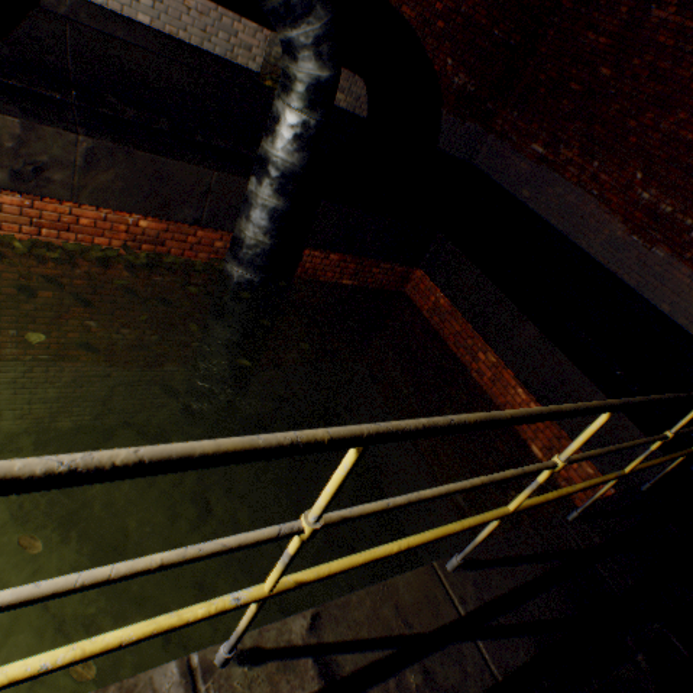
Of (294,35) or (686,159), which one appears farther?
(686,159)

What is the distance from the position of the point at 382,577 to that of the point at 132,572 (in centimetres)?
739

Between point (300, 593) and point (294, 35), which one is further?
point (300, 593)

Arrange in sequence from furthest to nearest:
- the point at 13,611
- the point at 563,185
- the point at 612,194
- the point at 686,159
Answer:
the point at 563,185, the point at 612,194, the point at 686,159, the point at 13,611

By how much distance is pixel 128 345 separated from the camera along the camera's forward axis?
6.50 meters

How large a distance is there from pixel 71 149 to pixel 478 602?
512 cm

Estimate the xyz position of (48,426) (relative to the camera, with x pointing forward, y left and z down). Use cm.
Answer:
(689, 416, 114)

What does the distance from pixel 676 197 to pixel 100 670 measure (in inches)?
389

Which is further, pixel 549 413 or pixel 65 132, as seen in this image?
pixel 65 132

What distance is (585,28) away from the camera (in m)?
7.81

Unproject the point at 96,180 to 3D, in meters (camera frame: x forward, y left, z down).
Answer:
(4.92, 2.47, -1.65)

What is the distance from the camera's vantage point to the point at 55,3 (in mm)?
5641

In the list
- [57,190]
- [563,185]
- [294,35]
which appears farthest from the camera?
[563,185]

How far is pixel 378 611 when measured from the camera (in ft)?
6.91

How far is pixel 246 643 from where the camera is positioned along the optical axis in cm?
181

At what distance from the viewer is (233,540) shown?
1.12 m

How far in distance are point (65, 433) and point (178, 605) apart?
2.91 m

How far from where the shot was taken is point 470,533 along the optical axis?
672 centimetres

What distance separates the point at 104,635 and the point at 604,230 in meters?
8.33

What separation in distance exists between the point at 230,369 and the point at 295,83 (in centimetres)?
392

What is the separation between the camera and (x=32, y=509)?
6.50m

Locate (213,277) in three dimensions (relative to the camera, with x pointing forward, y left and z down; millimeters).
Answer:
(6312, 1725, -900)

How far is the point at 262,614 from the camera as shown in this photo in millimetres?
6732
